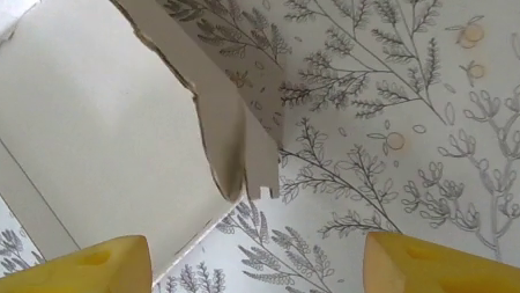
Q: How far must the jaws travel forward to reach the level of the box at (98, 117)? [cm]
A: 18.2
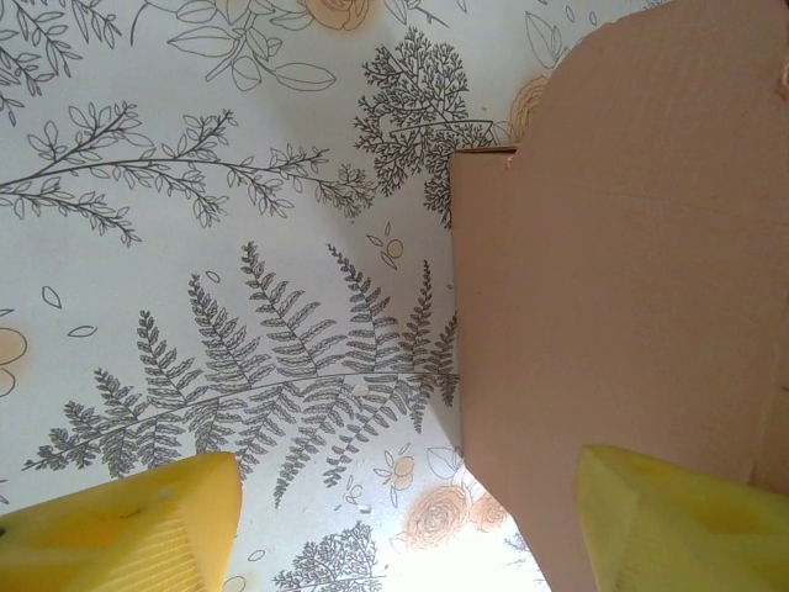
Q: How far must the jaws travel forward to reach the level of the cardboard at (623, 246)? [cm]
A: 3.9
